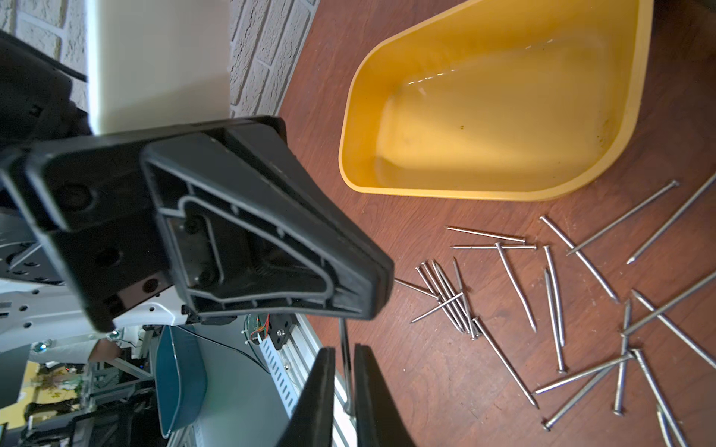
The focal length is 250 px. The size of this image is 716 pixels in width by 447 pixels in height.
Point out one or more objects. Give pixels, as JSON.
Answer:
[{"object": "single nail", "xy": [345, 372]}]

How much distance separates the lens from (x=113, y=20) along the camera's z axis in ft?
0.269

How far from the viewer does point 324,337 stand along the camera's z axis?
1.219 feet

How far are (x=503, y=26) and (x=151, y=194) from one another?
0.287 meters

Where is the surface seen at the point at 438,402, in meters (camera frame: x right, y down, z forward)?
(0.094, 0.173, 0.253)

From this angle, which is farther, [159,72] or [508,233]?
[508,233]

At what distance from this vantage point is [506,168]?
0.233 meters

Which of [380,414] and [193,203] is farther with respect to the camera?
[193,203]

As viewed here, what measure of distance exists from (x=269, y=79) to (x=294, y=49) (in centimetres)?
8.8

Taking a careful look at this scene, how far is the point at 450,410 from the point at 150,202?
294mm

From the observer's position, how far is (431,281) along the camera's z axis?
273 mm

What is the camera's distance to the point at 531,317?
210 mm

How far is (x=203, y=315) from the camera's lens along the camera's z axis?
0.330 feet

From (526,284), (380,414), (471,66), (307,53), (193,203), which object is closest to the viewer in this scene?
(380,414)

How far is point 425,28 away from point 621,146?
18.2 centimetres

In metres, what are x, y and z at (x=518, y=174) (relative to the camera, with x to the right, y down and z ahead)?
(0.156, -0.037, 0.225)

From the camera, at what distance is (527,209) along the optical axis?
0.220 meters

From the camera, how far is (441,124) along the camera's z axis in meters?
0.282
